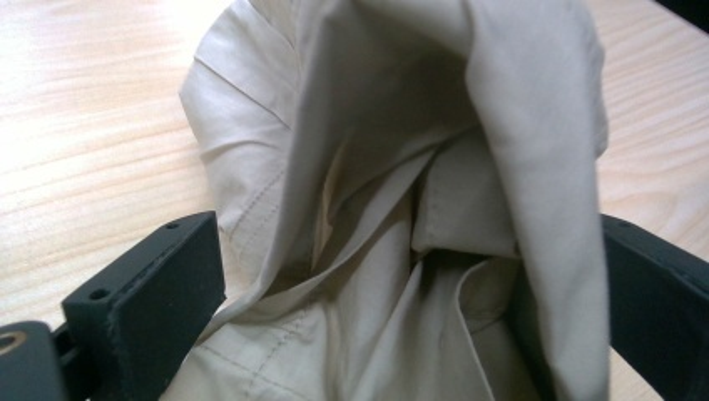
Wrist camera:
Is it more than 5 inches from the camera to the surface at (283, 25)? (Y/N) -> N
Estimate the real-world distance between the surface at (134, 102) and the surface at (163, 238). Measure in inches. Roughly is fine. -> Around 5 inches.
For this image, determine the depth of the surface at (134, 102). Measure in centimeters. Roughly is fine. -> 18 centimeters from the camera.
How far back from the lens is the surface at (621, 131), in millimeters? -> It's about 217 millimeters away.
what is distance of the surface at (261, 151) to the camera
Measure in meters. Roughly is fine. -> Close to 0.12 meters.
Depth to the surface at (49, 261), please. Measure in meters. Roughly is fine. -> 0.13 meters from the camera.
